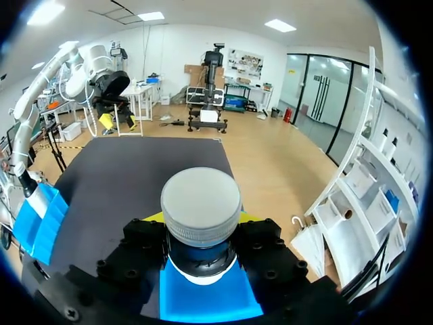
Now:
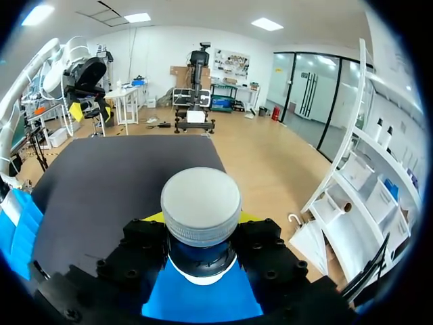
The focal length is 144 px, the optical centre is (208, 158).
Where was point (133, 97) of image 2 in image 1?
[148, 95]
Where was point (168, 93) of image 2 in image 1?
[182, 91]
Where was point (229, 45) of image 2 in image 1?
[242, 44]
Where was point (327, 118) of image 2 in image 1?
[337, 122]
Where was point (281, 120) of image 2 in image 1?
[292, 122]
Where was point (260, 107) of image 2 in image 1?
[273, 109]
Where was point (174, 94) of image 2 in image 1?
[188, 92]
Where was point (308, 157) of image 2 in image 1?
[317, 161]
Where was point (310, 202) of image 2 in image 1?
[313, 206]
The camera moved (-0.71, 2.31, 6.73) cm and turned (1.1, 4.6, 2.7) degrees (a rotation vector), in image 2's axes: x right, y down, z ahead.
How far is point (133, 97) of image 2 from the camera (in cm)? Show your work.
Same point in image 1: (148, 95)
Lens distortion: too large to triangulate
Depth by eye ≈ 231.2 cm
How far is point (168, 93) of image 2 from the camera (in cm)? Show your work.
Same point in image 1: (182, 91)
Lens distortion: too large to triangulate
Depth by eye ≈ 355.5 cm
